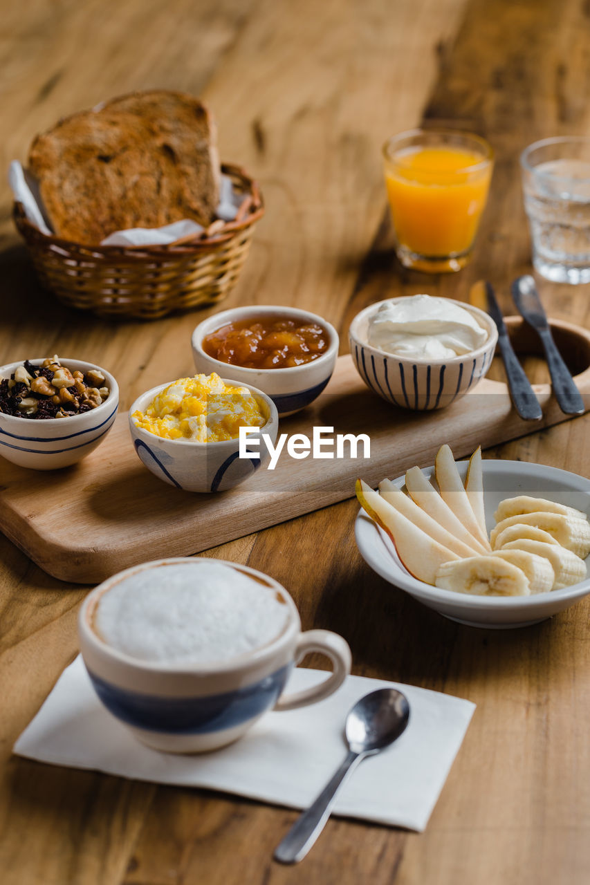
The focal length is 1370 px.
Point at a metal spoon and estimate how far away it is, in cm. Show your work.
Location: (362, 743)
Edges: (283, 862), (397, 691)
Size in the image = sqrt((397 - 283)^2 + (862 - 691)^2) = 206 px
Real size: about 9.4 cm
Distance = focal length * real size / size in the image = 1370 * 9.4 / 206 = 62.5 cm
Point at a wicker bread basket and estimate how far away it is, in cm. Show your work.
Location: (148, 265)
Edges: (41, 282), (249, 247)
Size in the image = sqrt((249 - 41)^2 + (282 - 247)^2) = 211 px
Real size: about 15.5 cm
Distance = focal length * real size / size in the image = 1370 * 15.5 / 211 = 100.6 cm
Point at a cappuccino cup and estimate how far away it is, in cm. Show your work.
Location: (198, 650)
Edges: (81, 642), (349, 661)
Size in the image = sqrt((349 - 81)^2 + (661 - 642)^2) = 269 px
Real size: about 11.6 cm
Distance = focal length * real size / size in the image = 1370 * 11.6 / 269 = 59.1 cm
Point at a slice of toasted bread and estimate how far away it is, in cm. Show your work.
Location: (129, 166)
Edges: (41, 188), (214, 145)
Size in the image = sqrt((214 - 41)^2 + (188 - 145)^2) = 178 px
Real size: about 14.2 cm
Distance = focal length * real size / size in the image = 1370 * 14.2 / 178 = 109.3 cm
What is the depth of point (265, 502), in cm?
79.0
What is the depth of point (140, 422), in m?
0.77
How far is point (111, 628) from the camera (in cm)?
59.2
